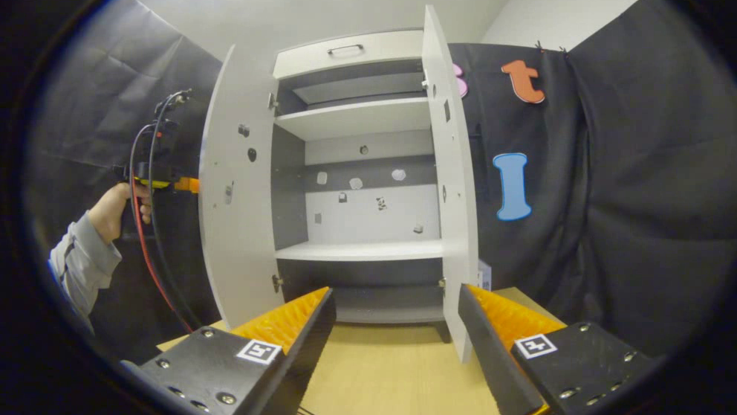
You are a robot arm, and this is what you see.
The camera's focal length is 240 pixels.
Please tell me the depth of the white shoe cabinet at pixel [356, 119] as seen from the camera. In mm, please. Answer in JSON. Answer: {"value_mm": 699}
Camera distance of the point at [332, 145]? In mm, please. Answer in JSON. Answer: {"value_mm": 929}
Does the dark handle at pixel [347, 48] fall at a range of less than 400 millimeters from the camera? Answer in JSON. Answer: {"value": false}
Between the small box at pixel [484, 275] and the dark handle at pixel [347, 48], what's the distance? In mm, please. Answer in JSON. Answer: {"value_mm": 896}
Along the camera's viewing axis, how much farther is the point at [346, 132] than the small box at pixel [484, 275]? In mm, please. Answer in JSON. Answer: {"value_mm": 244}
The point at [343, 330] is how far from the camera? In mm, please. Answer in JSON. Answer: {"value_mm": 712}
